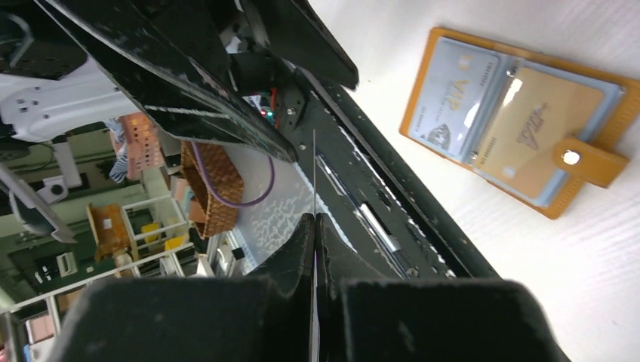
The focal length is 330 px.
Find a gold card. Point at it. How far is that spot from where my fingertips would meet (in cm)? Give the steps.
Where the fingertips would meet: pixel (314, 219), depth ≈ 15.0 cm
Gold card: pixel (549, 105), depth ≈ 22.5 cm
Forward = object depth − fingertip depth = 22.5 − 15.0 = 7.5 cm
Right of the fingertips ≈ 16.2 cm
Down from the fingertips ≈ -7.0 cm
Distance = √(forward² + right² + down²) = √(7.5² + 16.2² + (-7.0)²) = 19.2 cm
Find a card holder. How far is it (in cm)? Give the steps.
Location: (516, 112)
Edge pixels: (411, 98), (626, 158)
Size in the image = √((626 − 411)² + (158 − 98)²) = 223 px
Physical size ≈ 16.5 cm
Distance from the camera = focal length × physical size ÷ size in the image = 330 × 16.5 ÷ 223 = 24.4 cm
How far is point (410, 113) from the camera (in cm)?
32.0
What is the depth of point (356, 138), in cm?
40.2
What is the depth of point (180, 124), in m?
0.177
